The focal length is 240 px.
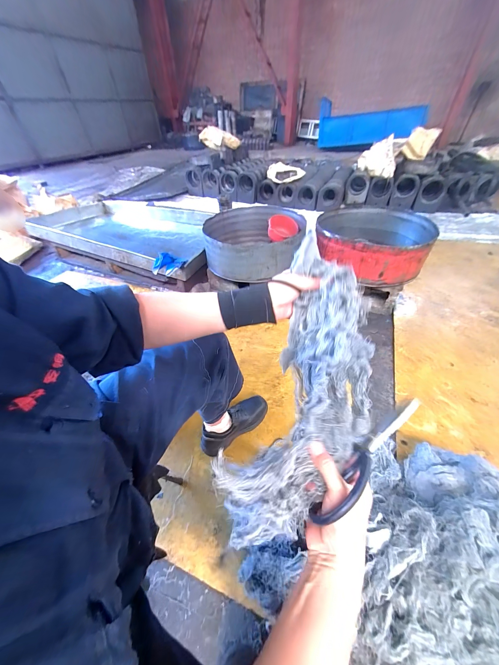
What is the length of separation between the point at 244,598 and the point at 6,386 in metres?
0.71

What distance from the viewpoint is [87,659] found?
0.484ft

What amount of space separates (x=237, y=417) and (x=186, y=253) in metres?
1.24

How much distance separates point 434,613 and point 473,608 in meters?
0.09

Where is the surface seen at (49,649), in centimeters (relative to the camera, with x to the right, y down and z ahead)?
(-11.8, 18.7, 14.0)

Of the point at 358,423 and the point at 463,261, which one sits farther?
the point at 463,261

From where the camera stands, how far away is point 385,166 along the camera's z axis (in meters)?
2.08

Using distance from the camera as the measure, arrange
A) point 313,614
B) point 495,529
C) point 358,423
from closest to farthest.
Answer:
point 313,614, point 358,423, point 495,529

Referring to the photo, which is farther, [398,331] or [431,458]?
[398,331]

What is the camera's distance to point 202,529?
0.65 meters

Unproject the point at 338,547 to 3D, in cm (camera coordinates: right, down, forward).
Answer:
(9.0, 21.7, 23.8)

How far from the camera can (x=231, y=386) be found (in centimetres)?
69.1

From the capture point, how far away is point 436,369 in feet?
3.18

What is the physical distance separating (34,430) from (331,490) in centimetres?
30.5

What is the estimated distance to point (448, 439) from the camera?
2.568 feet

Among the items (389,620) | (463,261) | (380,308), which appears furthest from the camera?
(463,261)

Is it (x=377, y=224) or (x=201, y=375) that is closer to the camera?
(x=201, y=375)

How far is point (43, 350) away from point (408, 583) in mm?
737

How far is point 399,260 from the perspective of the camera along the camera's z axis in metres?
1.01

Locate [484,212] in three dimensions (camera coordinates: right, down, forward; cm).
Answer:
(195.3, -99.9, 196.9)

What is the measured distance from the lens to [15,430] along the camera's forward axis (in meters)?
0.20

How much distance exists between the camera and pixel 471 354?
1017 millimetres

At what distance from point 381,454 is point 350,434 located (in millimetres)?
549
